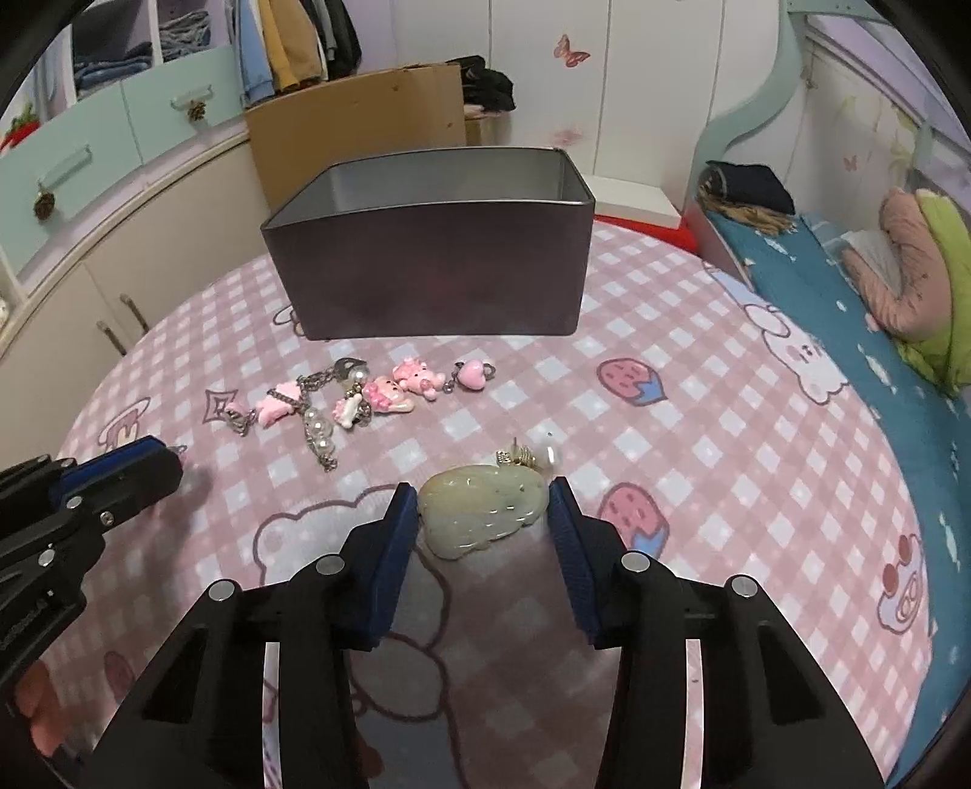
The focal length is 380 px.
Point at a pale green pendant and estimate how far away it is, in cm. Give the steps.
Pixel: (480, 507)
Edges: (424, 526), (543, 477)
Size in pixels = sqrt((543 - 424)^2 + (526 - 477)^2) = 129 px
True size ≈ 4.3 cm
Distance = focal length * true size / size in pixels = 380 * 4.3 / 129 = 12.7 cm
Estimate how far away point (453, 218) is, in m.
0.130
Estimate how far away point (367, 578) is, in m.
0.076
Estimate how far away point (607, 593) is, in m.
0.070
